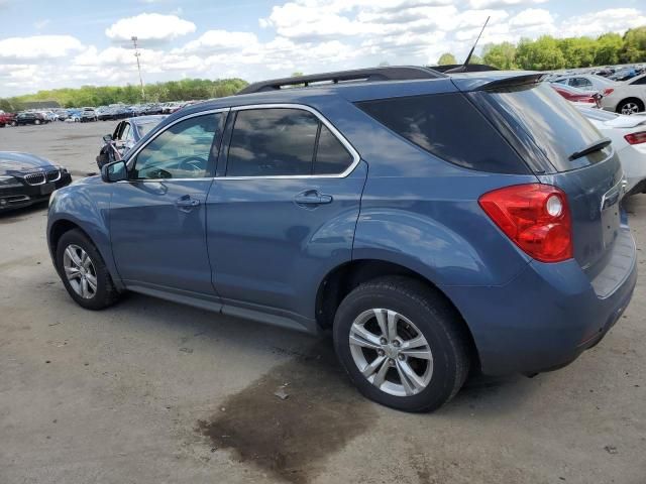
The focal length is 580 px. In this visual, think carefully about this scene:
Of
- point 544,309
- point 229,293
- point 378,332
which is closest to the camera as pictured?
point 544,309

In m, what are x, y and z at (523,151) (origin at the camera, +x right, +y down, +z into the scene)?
(0.95, -0.43, 2.75)

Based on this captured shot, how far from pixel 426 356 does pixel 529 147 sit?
3.82 ft

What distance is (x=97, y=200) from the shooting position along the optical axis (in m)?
4.62

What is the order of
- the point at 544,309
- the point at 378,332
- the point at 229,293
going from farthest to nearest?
the point at 229,293
the point at 378,332
the point at 544,309

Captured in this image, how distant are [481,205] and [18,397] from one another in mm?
3036

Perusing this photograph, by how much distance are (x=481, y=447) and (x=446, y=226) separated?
1.12 metres

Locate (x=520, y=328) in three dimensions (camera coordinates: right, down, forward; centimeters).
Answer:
(93, 41, 274)

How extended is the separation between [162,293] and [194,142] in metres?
1.18

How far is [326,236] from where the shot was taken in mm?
3195

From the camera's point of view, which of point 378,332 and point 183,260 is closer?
point 378,332

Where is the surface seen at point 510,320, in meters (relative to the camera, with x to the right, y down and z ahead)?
(0.89, 0.37, 2.75)

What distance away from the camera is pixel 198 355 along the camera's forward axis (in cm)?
412

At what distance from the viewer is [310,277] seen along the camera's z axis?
3.34m

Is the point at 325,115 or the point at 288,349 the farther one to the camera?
the point at 288,349

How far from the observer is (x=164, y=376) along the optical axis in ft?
12.5

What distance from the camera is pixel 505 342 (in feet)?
9.19

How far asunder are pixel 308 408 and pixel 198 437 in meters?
0.63

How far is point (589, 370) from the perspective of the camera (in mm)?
3537

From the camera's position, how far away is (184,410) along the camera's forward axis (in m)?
3.39

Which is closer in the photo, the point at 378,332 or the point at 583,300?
the point at 583,300

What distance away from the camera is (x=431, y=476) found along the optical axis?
270 cm

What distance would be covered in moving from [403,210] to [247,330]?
2.04 m
